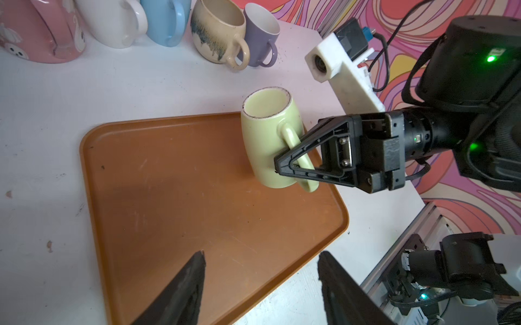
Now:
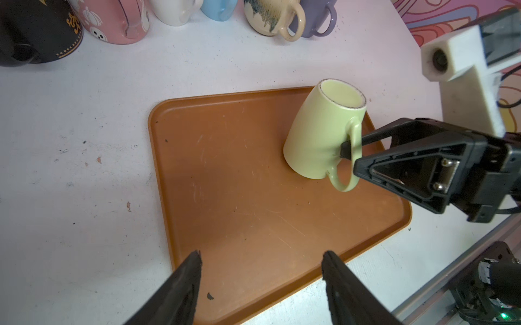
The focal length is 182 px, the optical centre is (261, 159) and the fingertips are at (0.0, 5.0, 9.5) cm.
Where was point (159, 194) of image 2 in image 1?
[91, 227]
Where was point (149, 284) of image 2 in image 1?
out of view
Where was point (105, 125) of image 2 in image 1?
[20, 152]
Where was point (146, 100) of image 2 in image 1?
[79, 125]
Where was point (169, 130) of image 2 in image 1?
[107, 155]
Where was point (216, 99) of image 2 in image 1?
[162, 122]
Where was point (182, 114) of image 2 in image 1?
[123, 138]
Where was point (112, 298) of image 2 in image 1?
out of view
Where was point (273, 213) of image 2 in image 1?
[225, 233]
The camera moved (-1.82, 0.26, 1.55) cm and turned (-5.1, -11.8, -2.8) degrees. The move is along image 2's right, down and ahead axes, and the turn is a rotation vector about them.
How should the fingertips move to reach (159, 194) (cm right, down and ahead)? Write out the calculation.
In image 1: (91, 227)
Lens distortion: small
Without the rotation = (91, 227) rotated by (5.1, 11.8, 2.8) degrees = (151, 195)
Disparity in x = 151 − 159 = -8 px, too small to triangulate
Depth ≈ 21.2 cm
Right of the camera ≈ -11.9 cm
Down from the camera ≈ 3.8 cm
From the fingertips = (right, down, depth) − fingertips = (-11.9, 3.8, 21.2) − (0.0, 5.0, 9.5) = (-11.9, -1.2, 11.7) cm
Would closing now pinch that exact spot? no
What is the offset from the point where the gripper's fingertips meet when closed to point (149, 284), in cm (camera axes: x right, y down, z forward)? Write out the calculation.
In image 1: out of view, so can't triangulate
Depth ≈ 19.2 cm
Right of the camera ≈ -11.8 cm
Down from the camera ≈ 12.4 cm
From the fingertips = (right, down, depth) − fingertips = (-11.8, 12.4, 19.2) − (0.0, 5.0, 9.5) = (-11.8, 7.4, 9.7) cm
Would closing now pinch that exact spot? no
